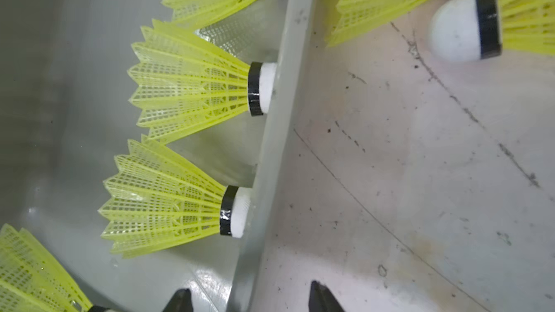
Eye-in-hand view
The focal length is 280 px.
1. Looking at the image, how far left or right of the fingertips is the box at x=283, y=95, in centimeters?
right: 1.2
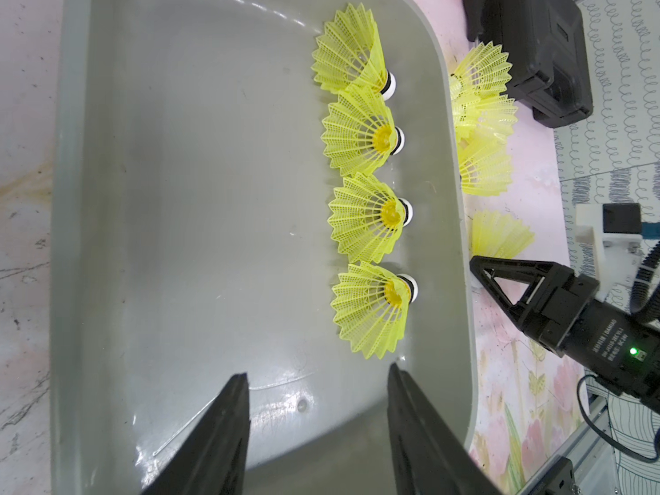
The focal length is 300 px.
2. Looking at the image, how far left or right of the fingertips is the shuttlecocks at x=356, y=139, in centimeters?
right: 3.3
